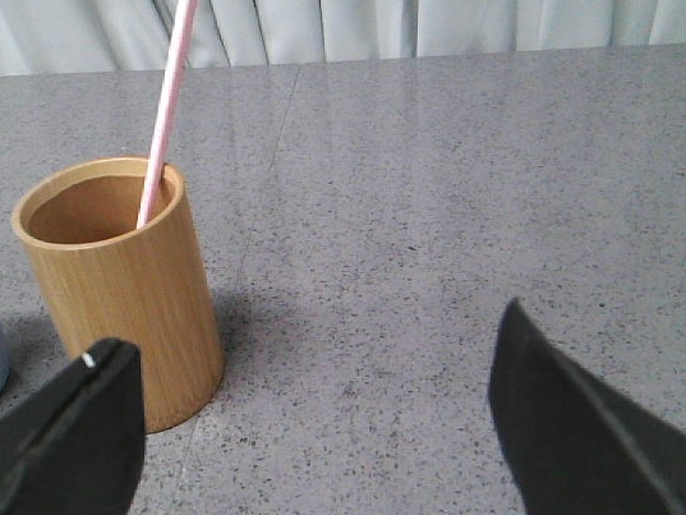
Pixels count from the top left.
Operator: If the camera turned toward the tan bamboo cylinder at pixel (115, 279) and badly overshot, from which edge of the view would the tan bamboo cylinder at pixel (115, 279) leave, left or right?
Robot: Right
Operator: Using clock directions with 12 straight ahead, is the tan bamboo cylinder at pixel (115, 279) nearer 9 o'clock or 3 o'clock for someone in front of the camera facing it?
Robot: 3 o'clock
